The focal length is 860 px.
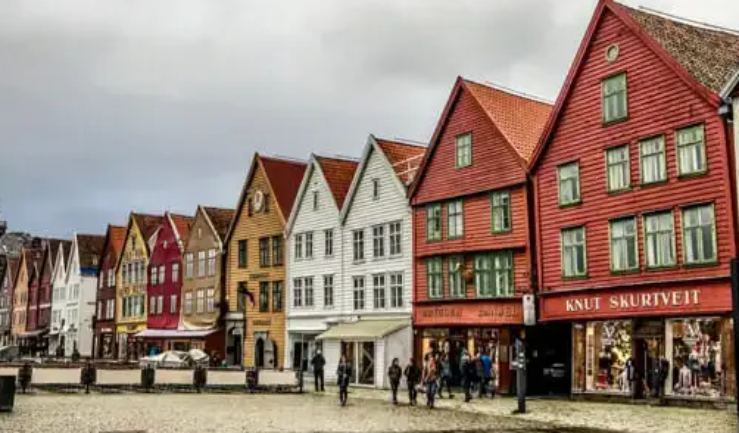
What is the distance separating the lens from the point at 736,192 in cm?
2603

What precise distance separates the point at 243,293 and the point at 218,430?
34.8 meters

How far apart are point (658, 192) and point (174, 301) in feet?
145

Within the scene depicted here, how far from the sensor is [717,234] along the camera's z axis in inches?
1043

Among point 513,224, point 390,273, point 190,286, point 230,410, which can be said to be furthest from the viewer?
point 190,286

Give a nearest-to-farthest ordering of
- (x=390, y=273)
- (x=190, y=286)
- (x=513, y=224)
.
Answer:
(x=513, y=224) < (x=390, y=273) < (x=190, y=286)

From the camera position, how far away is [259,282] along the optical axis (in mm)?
53937

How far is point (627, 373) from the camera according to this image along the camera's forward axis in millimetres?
29149

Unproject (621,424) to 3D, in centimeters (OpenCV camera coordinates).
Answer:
(649, 535, 2193)

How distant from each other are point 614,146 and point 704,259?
19.0 feet

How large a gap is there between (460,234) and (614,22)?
1152 centimetres

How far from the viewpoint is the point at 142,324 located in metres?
71.9

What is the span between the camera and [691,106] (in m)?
27.8

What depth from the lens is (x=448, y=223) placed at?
38726mm

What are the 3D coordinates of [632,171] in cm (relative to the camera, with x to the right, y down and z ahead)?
(923, -158, 2981)

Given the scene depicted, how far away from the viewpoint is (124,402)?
29.1m

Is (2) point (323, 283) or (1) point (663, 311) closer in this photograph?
(1) point (663, 311)

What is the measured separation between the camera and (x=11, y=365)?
56559 mm

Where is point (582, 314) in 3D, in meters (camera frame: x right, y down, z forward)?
(7.79, 3.58, 31.22)

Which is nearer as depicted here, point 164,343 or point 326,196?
point 326,196

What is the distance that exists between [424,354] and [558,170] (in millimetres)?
11541

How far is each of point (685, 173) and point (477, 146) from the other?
1114 cm
